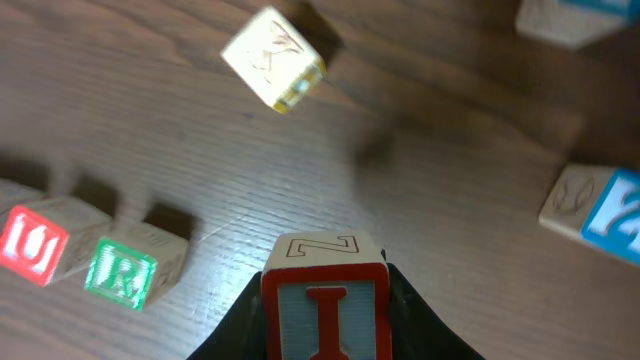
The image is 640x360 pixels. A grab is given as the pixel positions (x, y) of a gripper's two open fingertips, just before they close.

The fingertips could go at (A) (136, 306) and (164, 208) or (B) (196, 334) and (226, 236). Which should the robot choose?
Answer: A

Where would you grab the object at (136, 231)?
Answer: [[144, 316], [159, 198]]

